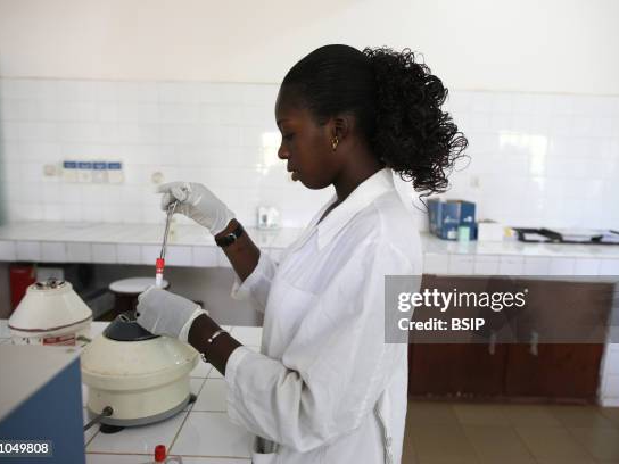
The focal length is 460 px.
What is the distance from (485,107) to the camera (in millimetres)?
2981

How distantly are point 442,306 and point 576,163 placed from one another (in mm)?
1411

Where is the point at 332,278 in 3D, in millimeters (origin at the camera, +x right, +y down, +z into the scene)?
(40, 79, 780)

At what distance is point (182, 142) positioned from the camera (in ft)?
10.0

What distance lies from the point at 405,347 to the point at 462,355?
6.03ft

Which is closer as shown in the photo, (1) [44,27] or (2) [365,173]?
(2) [365,173]

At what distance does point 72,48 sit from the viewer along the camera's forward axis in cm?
301

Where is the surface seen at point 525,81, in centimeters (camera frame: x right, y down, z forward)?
(142, -99, 297)

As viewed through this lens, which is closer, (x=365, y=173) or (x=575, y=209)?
(x=365, y=173)

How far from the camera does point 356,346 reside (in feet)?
2.35

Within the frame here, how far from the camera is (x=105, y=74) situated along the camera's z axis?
3026 millimetres

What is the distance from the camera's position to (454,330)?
2.57m

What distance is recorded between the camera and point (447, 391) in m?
2.59

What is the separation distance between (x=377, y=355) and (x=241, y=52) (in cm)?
268

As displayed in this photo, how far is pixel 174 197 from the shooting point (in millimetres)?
1340

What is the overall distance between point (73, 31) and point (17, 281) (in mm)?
1620

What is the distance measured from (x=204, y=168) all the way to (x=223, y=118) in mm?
353

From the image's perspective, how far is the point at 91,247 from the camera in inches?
100

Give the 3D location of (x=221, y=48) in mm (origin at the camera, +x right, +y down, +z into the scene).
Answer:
(-570, -1190, 2984)

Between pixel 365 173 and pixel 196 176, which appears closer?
pixel 365 173

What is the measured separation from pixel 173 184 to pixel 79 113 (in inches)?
84.1
